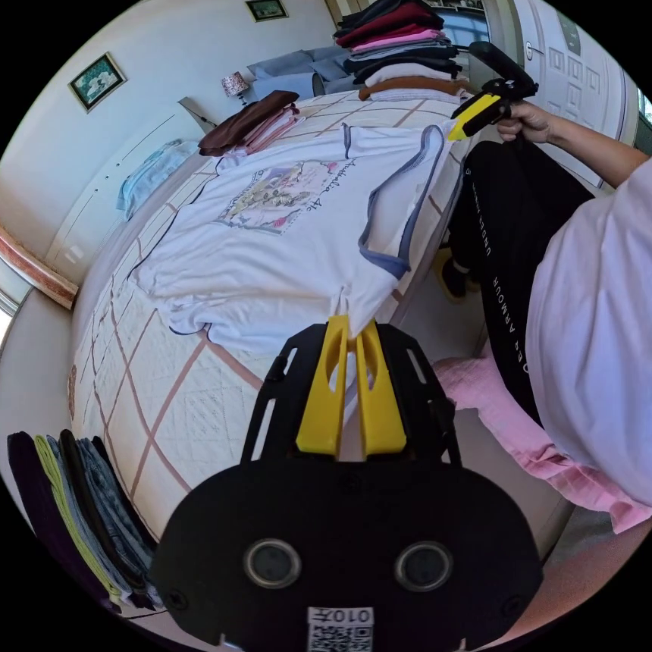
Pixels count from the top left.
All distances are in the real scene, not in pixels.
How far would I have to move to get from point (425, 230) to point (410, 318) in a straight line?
0.540 m.
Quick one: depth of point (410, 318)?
0.774 m.
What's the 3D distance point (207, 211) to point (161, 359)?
0.344 m.
